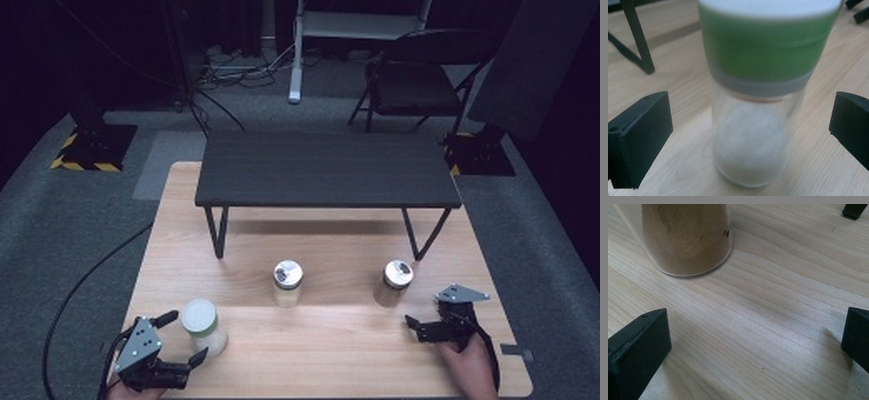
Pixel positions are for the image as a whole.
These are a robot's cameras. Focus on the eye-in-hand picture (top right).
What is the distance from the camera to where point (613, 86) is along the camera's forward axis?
22.5 cm

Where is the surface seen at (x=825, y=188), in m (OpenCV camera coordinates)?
(0.077, 0.080, 0.156)

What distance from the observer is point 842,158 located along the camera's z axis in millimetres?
174

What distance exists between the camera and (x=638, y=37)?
213 mm

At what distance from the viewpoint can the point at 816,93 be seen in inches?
9.09

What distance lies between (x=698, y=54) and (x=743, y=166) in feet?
0.635

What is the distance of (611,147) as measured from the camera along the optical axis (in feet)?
0.198

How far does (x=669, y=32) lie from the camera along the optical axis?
31.3 cm

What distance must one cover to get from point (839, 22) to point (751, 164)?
1.210 feet

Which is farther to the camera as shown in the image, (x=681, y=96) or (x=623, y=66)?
(x=623, y=66)

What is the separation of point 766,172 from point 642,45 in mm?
207

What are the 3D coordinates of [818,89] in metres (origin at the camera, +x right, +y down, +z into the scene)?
(0.107, -0.011, 0.236)

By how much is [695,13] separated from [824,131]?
326 millimetres

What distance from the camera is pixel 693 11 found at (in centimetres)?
37.0

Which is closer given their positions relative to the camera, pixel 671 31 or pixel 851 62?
pixel 851 62

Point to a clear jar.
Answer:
(756,122)

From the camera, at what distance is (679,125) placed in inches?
7.54

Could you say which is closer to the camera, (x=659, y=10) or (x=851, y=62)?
(x=851, y=62)
